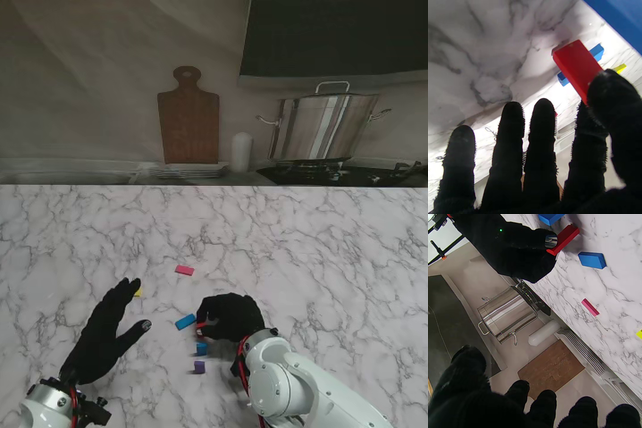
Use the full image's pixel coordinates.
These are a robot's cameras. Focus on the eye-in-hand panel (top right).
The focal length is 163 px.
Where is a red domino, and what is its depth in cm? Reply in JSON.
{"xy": [577, 66], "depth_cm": 10.7}
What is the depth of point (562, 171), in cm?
60.8
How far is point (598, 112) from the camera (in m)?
0.075
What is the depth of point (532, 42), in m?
0.084
